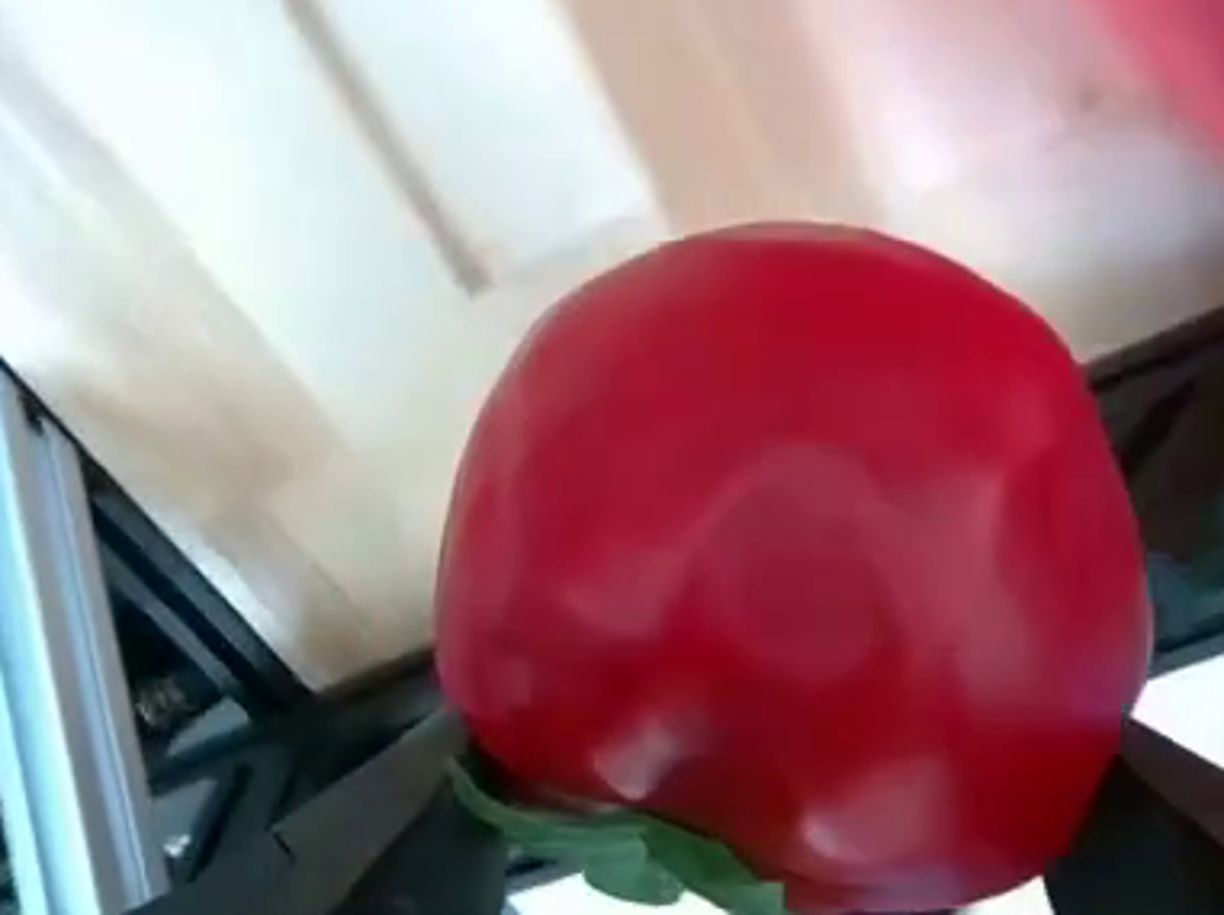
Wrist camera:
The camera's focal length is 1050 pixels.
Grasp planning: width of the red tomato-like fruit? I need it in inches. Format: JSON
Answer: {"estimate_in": 2.4}
